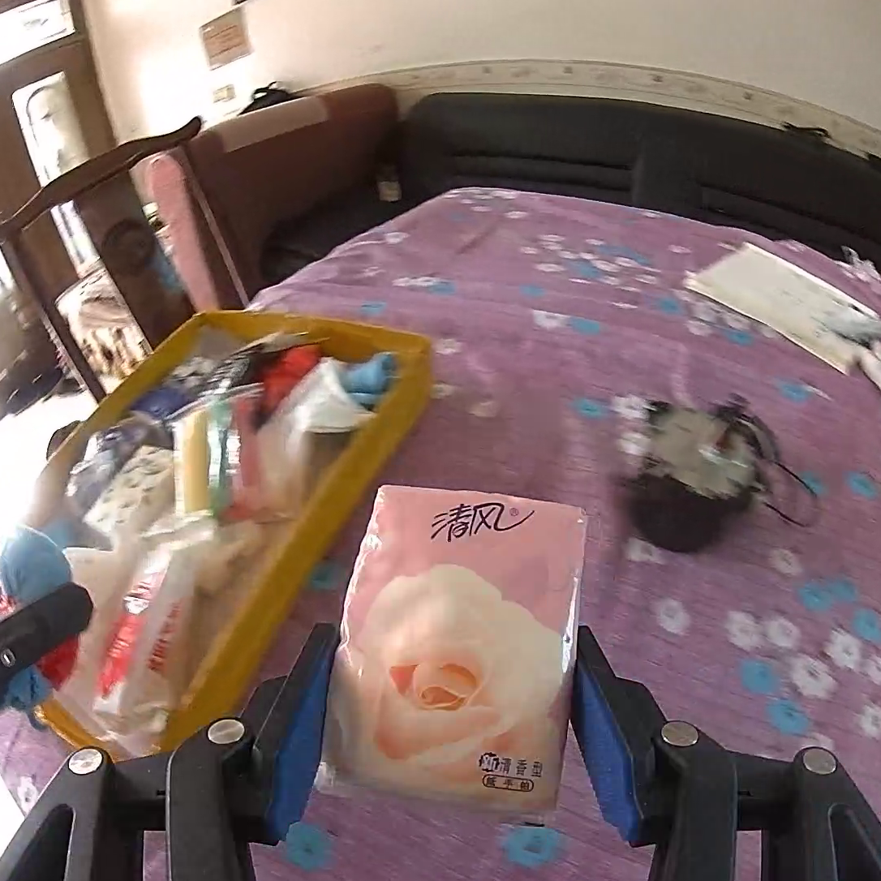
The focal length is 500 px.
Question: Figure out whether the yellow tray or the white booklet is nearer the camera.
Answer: The yellow tray.

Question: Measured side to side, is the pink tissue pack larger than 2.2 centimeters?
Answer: Yep.

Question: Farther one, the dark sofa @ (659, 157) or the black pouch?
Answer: The dark sofa.

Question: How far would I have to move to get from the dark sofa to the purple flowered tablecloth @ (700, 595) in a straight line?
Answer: 141.8 centimeters.

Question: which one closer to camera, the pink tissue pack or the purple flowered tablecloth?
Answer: The pink tissue pack.

